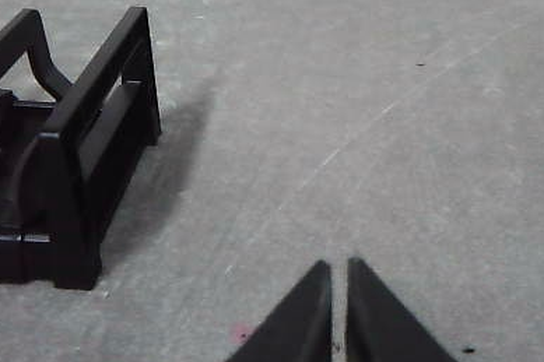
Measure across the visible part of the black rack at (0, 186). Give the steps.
Actual size: about 12.7 cm
Edges: (16, 282), (20, 13)
Apparent size = sqrt((20 - 16)^2 + (282 - 13)^2) = 269 px
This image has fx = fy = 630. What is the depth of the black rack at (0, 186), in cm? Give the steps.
Depth = focal length * actual size / apparent size = 630 * 12.7 / 269 = 29.7 cm
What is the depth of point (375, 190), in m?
0.333
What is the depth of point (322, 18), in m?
0.513
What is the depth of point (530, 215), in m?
0.324
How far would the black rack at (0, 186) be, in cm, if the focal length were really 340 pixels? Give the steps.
Depth = focal length * actual size / apparent size = 340 * 12.7 / 269 = 16.1 cm
